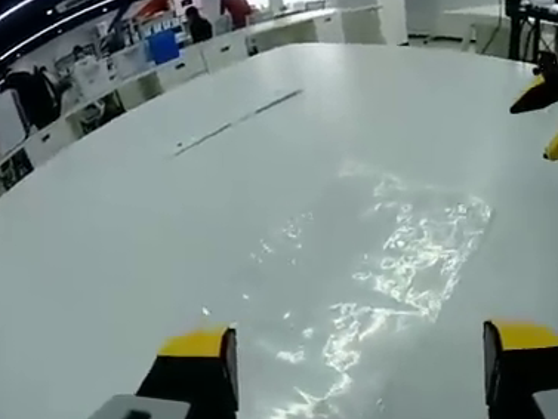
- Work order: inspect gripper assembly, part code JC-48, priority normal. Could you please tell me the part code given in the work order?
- JC-48
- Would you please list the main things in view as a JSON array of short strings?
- ["white tabletop", "clear crinkled sheet", "thin dark strip", "black and yellow gripper fingers", "people in the background", "white cabinets or desks", "blue object in the background"]
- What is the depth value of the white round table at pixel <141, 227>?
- Around 14.5 in
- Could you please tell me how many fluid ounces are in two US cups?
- There are 16 US fluid ounces in two US cups.
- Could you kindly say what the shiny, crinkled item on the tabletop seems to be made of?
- It seems to be made of thin, clear plastic.
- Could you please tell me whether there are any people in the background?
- Yes, there are.
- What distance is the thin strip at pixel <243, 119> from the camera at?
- Around 22.3 in
